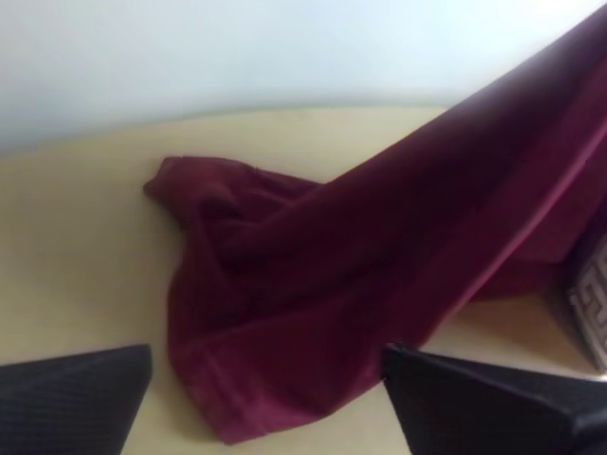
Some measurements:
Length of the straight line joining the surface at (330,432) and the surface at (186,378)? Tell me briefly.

Roughly 94mm in a straight line.

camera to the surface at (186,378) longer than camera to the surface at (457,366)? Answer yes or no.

Yes

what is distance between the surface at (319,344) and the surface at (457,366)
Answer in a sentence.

It's about 172mm.

